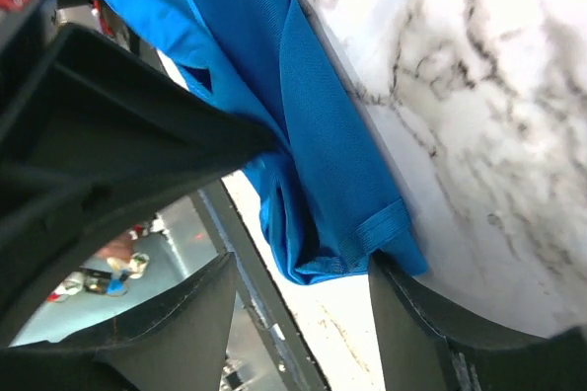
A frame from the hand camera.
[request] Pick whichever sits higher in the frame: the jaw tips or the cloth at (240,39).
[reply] In the frame, the cloth at (240,39) appears higher than the jaw tips.
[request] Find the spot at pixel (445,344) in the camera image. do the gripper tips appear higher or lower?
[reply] In the camera image, the gripper tips appear higher than the spot at pixel (445,344).
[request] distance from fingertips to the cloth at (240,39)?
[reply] Something like 0.087 metres.
